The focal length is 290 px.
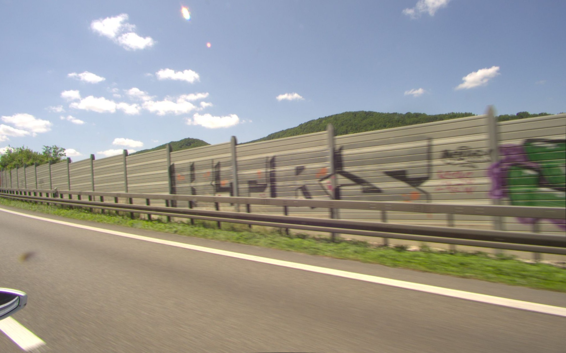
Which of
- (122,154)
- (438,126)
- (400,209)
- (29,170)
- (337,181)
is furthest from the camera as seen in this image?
(29,170)

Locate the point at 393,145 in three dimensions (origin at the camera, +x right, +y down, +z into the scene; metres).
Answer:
(2.99, -0.95, 7.87)

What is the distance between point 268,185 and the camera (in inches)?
399

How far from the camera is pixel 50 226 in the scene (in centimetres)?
1072

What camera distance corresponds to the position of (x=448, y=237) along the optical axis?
559 centimetres

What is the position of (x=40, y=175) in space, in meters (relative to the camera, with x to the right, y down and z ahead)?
(-20.57, -0.53, 24.53)

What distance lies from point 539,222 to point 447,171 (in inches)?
94.1

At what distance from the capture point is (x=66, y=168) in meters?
20.7

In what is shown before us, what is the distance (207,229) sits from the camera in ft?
30.6

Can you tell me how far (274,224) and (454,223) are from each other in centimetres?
450

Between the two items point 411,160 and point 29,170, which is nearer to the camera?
point 411,160

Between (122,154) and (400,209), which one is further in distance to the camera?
(122,154)

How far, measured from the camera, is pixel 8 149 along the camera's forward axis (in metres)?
47.1

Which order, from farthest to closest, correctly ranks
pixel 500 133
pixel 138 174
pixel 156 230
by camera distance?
pixel 138 174, pixel 156 230, pixel 500 133

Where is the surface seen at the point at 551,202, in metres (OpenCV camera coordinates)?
(5.76, 0.42, 6.21)

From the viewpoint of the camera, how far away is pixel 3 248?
6.96 metres

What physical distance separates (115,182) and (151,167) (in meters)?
3.77

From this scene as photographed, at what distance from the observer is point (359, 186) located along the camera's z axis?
27.6 feet

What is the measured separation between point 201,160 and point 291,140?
4.48m

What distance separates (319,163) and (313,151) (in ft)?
1.38

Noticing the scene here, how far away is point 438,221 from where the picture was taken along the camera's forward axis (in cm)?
736

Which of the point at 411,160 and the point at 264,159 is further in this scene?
the point at 264,159

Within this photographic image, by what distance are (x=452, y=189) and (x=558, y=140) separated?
2193 mm
